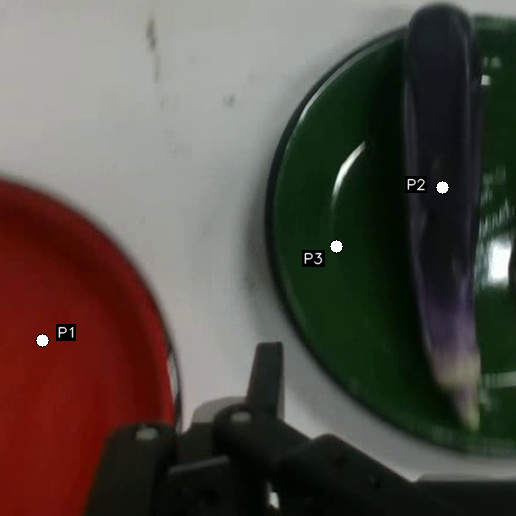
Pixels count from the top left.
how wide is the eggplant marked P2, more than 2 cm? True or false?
True.
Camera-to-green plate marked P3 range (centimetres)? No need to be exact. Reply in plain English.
That's 37 cm.
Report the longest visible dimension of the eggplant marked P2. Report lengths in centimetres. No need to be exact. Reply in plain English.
I make the eggplant marked P2 about 18 cm.
